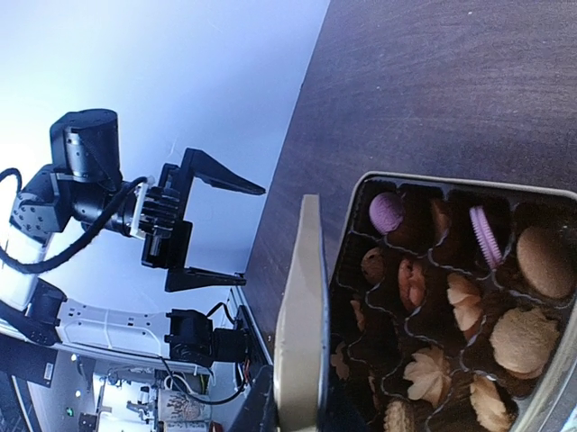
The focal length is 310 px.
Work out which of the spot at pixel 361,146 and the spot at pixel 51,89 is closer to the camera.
the spot at pixel 361,146

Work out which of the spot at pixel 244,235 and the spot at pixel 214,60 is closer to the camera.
the spot at pixel 214,60

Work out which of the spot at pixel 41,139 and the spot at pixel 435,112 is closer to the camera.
the spot at pixel 435,112

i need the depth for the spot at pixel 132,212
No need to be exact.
11 inches

